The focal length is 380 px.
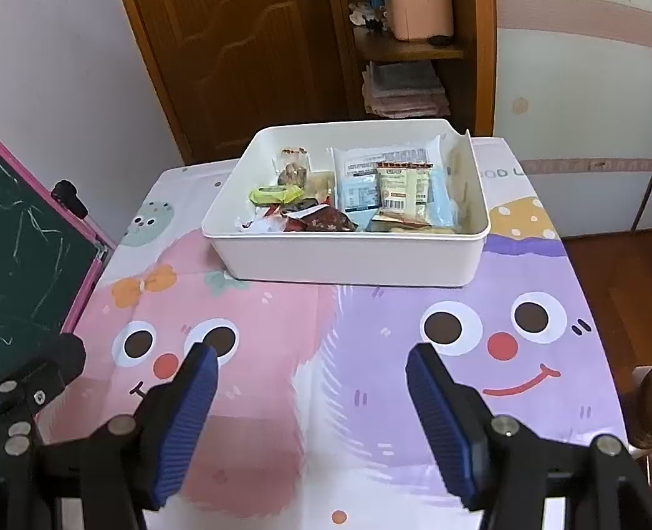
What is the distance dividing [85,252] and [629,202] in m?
1.756

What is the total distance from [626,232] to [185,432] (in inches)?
67.86

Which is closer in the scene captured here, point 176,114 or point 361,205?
point 361,205

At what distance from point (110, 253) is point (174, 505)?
686 millimetres

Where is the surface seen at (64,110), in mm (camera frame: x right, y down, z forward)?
(-850, -497, 953)

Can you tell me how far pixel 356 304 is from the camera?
0.420 meters

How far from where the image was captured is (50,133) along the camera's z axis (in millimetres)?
906

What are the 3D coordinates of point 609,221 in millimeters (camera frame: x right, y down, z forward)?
(1113, -156, 1186)

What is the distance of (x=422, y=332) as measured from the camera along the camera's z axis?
0.381 metres

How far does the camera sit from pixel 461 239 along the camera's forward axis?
1.126 feet

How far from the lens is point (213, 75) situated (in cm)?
147.5

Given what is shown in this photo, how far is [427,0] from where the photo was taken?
835 millimetres

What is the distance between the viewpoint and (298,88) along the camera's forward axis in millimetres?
1525

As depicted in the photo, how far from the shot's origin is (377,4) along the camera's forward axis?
1.161m

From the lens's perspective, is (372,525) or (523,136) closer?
(372,525)

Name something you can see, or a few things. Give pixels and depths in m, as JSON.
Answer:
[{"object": "white plastic box", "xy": [348, 257], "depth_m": 0.395}, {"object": "cartoon-face cloth", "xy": [373, 444], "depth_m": 0.310}]

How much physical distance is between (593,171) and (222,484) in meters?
1.344

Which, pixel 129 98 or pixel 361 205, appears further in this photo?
pixel 129 98
